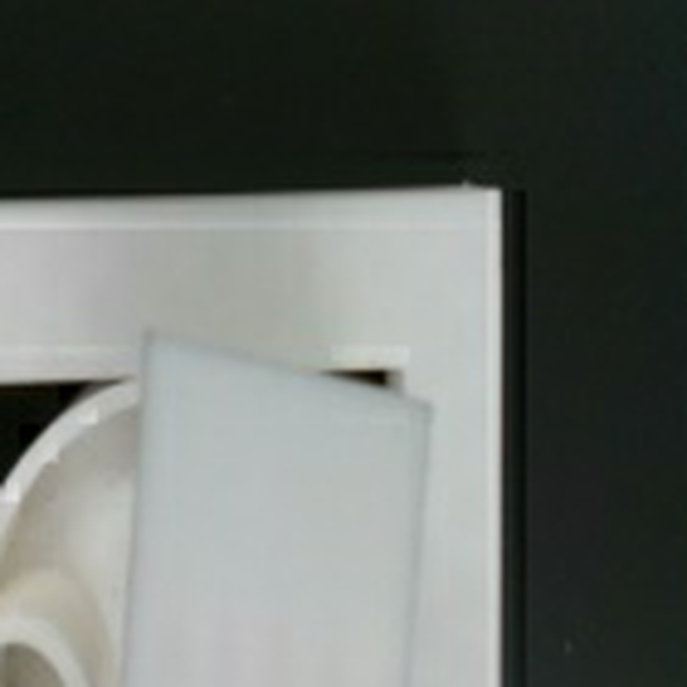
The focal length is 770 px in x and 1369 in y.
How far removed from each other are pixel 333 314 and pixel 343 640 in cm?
7.0

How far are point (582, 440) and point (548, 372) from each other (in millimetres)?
13

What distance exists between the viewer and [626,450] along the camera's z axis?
0.197 metres

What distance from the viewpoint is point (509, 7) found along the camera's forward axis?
186mm

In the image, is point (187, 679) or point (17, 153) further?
point (17, 153)

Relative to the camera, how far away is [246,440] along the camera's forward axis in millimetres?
92

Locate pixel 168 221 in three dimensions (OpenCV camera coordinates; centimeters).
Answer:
(-3.6, -1.4, 15.5)

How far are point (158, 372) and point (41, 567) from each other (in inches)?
4.10

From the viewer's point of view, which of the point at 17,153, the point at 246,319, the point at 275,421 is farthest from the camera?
the point at 17,153

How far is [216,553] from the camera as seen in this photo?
0.092 m

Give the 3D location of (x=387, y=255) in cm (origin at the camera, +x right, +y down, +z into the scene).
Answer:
(0.9, -1.0, 15.9)

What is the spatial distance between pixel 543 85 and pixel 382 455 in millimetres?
113

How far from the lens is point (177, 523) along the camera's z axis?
0.092m

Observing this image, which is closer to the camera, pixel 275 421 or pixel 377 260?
pixel 275 421

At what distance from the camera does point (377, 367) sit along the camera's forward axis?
0.531ft

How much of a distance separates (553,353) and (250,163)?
3.10 inches

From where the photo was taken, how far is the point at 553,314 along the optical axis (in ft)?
0.633

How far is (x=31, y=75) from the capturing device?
0.179 meters

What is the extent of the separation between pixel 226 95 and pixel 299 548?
104 mm

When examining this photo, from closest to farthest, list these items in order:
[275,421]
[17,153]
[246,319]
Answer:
[275,421] < [246,319] < [17,153]

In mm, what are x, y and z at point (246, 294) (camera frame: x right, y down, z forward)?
(-20, -6, 157)

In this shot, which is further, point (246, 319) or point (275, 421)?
point (246, 319)

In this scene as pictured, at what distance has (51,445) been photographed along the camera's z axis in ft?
0.514
